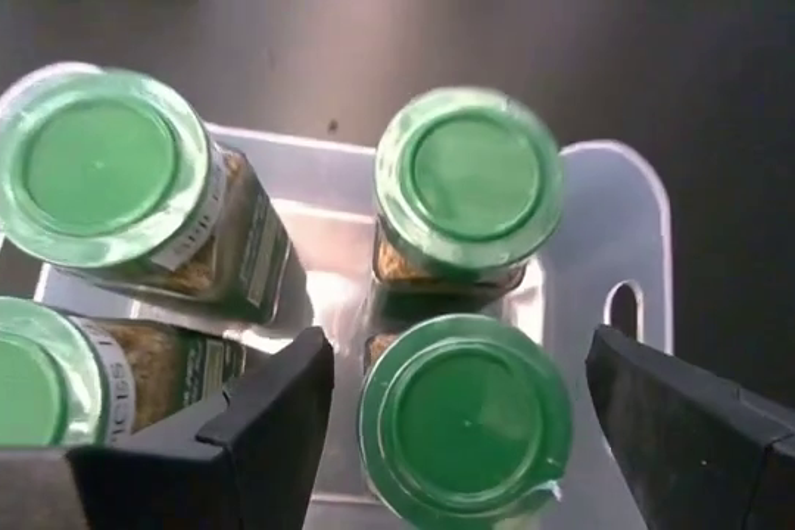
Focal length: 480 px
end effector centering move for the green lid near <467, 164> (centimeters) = right by 0.1 and up by 4.2
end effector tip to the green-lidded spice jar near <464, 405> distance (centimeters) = 1.7
